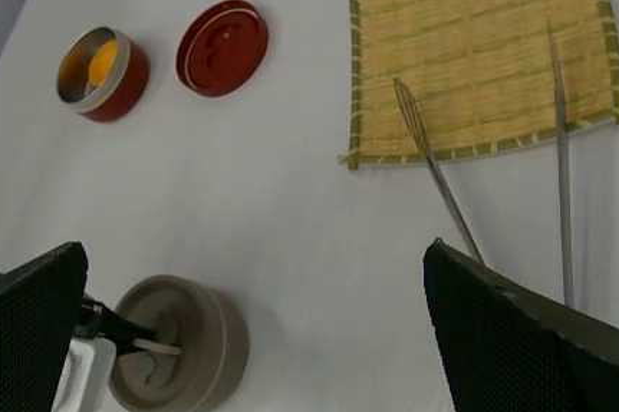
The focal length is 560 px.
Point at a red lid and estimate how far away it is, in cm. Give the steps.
Position in the image: (223, 48)
Endpoints: (186, 85), (258, 13)
Apparent size = √((258 - 186)² + (85 - 13)²) = 102 px
True size ≈ 11.5 cm
Depth = focal length · true size / apparent size = 560 · 11.5 / 102 = 63.1 cm
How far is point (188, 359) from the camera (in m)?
0.45
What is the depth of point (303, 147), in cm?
53.7
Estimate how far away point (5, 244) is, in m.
0.74
